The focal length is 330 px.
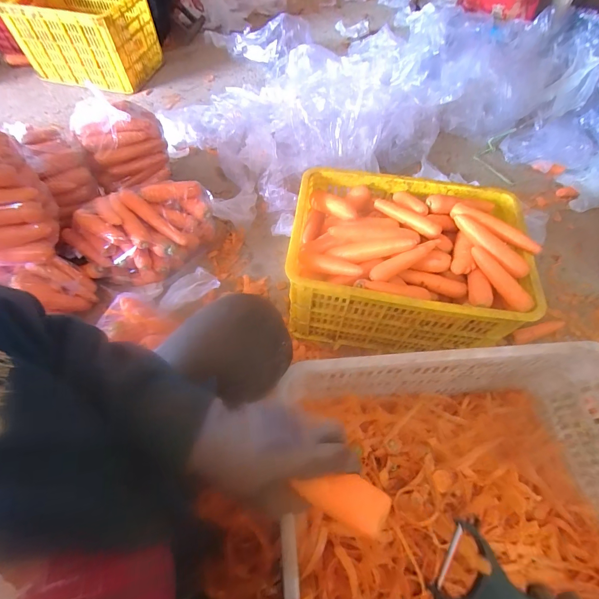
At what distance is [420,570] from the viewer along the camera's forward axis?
1.812ft

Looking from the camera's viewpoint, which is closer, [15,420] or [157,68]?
[15,420]

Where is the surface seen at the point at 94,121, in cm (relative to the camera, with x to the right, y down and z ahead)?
(-65.4, -56.7, 104.8)

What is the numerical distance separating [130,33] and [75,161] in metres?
1.167

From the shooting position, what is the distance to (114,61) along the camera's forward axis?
1.621 meters

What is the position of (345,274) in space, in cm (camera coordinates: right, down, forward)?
(10.4, -5.6, 74.0)

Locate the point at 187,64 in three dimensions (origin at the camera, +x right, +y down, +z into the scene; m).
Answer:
(-0.635, -1.336, 1.867)

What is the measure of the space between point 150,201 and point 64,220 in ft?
0.942

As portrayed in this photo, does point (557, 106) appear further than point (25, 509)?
Yes

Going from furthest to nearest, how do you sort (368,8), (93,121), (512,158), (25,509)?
(368,8)
(512,158)
(93,121)
(25,509)

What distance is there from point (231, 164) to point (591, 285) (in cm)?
138.5

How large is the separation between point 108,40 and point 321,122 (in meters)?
1.264

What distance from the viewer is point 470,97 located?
4.481ft

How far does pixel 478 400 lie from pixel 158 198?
1027 millimetres

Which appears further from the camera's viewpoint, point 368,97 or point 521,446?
point 368,97

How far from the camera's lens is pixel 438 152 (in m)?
1.396

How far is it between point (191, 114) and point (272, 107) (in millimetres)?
421

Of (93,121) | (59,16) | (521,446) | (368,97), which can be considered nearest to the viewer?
(521,446)

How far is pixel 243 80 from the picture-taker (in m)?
1.759

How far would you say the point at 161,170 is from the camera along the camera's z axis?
1.161 m

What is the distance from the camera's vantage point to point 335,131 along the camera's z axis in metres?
1.115

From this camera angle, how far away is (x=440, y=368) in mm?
626

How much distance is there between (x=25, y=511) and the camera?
0.179m
